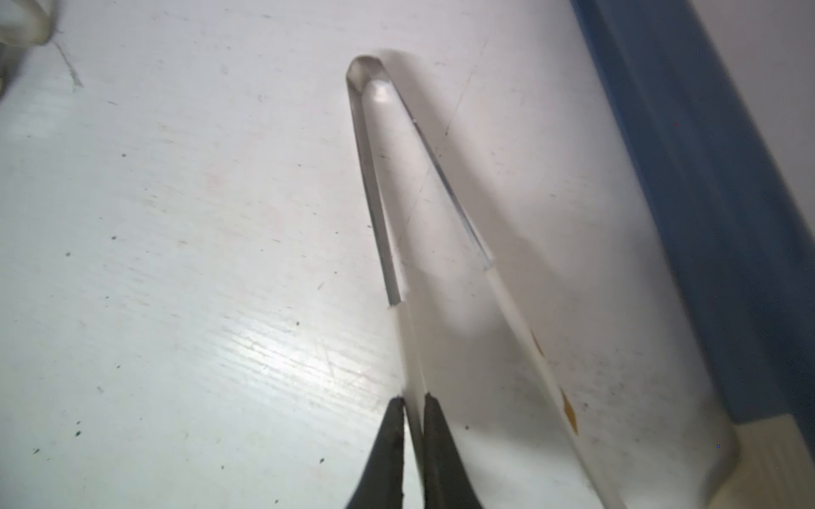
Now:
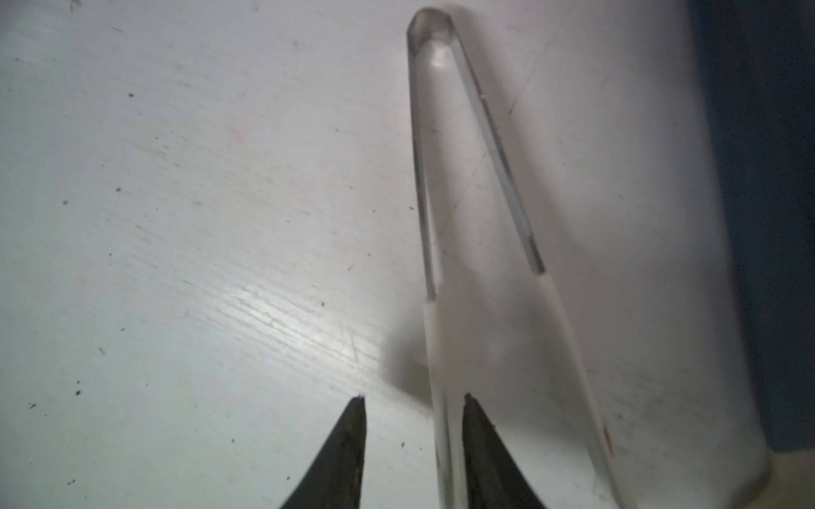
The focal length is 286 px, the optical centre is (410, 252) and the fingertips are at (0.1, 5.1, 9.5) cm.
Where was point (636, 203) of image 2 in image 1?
[569, 200]
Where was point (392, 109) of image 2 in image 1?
[344, 142]
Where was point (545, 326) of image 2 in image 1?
[499, 320]
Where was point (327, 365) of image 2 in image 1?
[306, 382]
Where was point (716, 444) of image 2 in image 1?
[684, 424]
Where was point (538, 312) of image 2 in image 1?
[493, 309]
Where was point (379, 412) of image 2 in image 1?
[357, 423]
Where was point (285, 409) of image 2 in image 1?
[270, 431]
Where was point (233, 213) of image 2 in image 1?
[213, 248]
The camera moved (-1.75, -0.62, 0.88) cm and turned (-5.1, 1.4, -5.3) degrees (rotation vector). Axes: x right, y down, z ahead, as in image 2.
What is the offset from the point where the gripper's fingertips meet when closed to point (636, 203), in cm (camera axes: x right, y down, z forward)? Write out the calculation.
Same point in image 1: (569, 200)
Lens distortion: small
With the camera's turn undone = (569, 200) rotated by (5.1, -1.4, 5.3) degrees = (568, 189)
Parallax in x = 568 - 636 = -68 px
Pixels from centre = 568 - 410 = 158 px
Depth = (focal length · move right - pixels from centre · move ahead) / parallax = (286 · (-1.75) - 158 · 0.88) / (-68) = (-500.5 - 139.04) / (-68) = -639.54 / (-68) = 9.4 cm
Right of the camera = (x - centre x) · depth / focal length = (636 - 410) · 9.4 / 286 = 7.4 cm
Down from the camera = (y - centre y) · depth / focal length = (203 - 252) · 9.4 / 286 = -1.6 cm
From the fingertips = (right, down, depth) - fingertips = (7.4, -1.6, 9.4) - (0.1, 5.1, 9.5) = (7.3, -6.7, -0.1) cm
Between the fingers? no
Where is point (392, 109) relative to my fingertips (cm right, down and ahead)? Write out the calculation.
Same point in image 1: (344, 142)
Lens distortion: small
With the camera's turn undone = (344, 142) rotated by (5.1, -1.4, 5.3) degrees = (346, 105)
Parallax in x = 346 - 392 = -46 px
Pixels from centre = 346 - 410 = -64 px
Depth = (focal length · move right - pixels from centre · move ahead) / parallax = (286 · (-1.75) - (-64) · 0.88) / (-46) = (-500.5 - (-56.32)) / (-46) = -444.18 / (-46) = 9.7 cm
Right of the camera ≈ -0.6 cm
Down from the camera ≈ -4.5 cm
From the fingertips = (right, down, depth) - fingertips = (-0.6, -4.5, 9.7) - (0.1, 5.1, 9.5) = (-0.7, -9.6, 0.2) cm
Between the fingers? no
